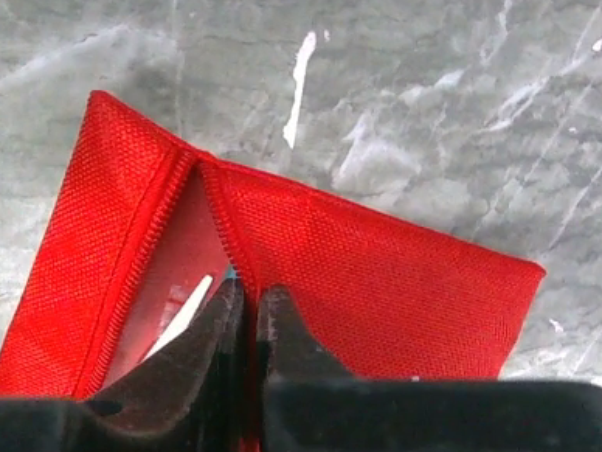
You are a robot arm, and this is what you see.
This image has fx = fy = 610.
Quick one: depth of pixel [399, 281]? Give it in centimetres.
16.7cm, roughly.
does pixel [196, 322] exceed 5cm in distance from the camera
yes
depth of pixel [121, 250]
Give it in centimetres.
The depth is 14.7cm.
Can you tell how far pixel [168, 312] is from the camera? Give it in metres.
Its depth is about 0.162m.
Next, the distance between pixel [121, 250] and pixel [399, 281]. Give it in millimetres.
Approximately 73mm.
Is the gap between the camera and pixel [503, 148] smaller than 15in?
yes
